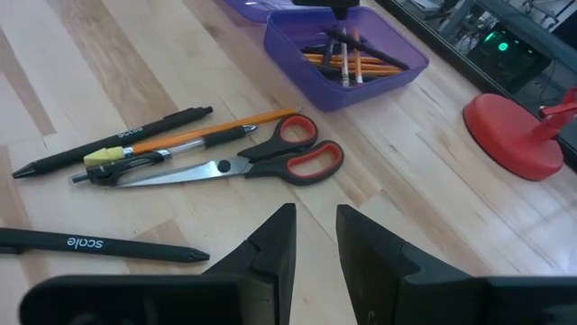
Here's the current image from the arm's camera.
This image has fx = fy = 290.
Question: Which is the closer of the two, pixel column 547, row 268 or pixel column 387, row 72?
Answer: pixel column 547, row 268

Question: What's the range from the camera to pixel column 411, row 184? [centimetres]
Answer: 31.2

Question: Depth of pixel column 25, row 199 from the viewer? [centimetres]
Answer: 18.1

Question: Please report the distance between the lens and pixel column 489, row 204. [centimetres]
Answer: 33.8

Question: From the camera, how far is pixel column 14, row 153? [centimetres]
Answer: 19.5

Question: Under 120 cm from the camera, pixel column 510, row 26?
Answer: Nope

